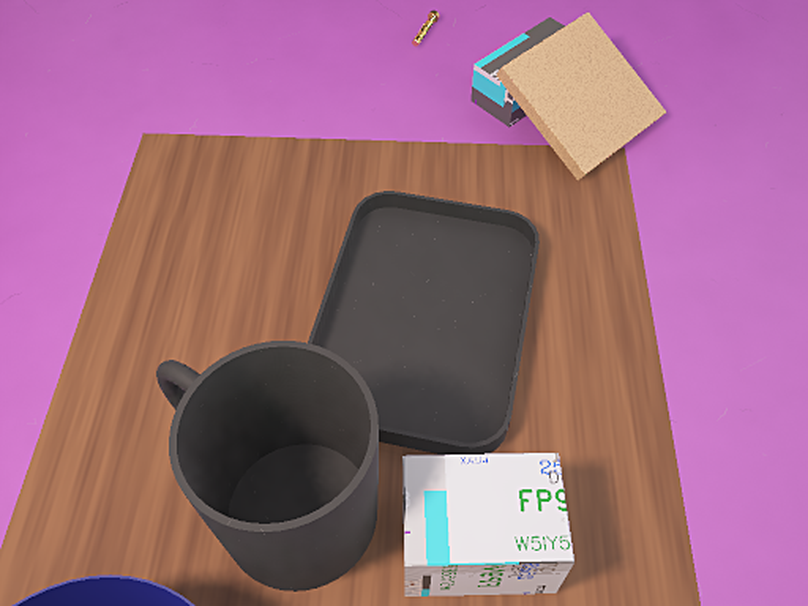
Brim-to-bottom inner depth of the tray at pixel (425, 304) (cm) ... 1.3
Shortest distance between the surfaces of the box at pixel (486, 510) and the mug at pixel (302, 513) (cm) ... 1.1
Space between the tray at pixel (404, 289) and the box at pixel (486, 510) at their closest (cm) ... 2.0
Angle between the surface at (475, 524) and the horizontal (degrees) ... 0
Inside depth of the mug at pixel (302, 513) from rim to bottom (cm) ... 9.6
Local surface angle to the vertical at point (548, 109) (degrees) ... 64
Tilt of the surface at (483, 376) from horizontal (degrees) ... 0
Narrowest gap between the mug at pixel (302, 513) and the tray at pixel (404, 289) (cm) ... 0.7
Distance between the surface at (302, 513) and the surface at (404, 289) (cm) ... 15.2
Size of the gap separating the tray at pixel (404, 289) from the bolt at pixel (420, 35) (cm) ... 16.9
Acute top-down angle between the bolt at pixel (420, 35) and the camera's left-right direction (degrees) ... 66
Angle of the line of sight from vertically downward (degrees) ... 35
